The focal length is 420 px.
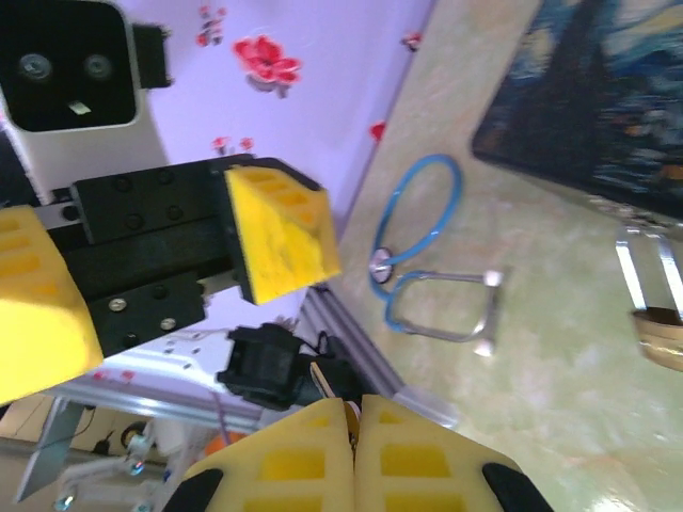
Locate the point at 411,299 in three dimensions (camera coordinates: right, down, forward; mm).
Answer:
(72, 46, 450)

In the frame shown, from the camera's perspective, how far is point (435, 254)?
0.434 m

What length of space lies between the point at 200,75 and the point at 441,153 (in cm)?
44.4

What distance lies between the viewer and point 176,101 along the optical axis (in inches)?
27.16

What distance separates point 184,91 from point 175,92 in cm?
1.4

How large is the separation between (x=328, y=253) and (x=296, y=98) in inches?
26.62

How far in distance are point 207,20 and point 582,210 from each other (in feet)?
2.158

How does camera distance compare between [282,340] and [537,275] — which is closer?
[537,275]

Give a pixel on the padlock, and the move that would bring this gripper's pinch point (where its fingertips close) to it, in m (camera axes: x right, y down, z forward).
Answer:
(661, 333), offset (0.150, 0.000, 0.105)

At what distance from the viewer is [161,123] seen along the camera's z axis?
690mm

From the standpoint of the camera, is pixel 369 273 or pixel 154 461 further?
pixel 154 461

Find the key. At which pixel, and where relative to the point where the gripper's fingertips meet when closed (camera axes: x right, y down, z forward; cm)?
(353,422), offset (0.0, -0.5, -1.6)

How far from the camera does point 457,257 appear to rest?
39.8cm

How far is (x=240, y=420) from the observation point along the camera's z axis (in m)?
0.733

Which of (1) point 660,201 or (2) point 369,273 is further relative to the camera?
(2) point 369,273

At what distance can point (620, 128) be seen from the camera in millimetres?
171

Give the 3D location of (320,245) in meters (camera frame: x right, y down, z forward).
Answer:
(-0.007, -0.003, 0.128)

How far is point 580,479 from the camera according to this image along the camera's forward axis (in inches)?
8.82

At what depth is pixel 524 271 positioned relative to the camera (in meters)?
0.312

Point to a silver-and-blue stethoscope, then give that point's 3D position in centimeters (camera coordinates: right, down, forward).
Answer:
(429,276), at (8.7, 2.0, 42.6)
